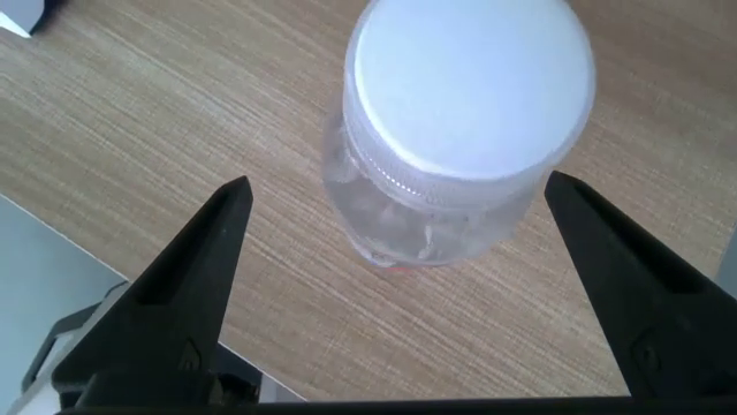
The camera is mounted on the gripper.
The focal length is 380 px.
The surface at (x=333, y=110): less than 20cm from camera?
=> No.
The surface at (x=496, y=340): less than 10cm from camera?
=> No.
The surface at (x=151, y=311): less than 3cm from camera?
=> No.
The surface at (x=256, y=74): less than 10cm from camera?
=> No.
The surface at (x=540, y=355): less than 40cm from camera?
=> Yes.
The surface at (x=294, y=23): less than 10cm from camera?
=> No.
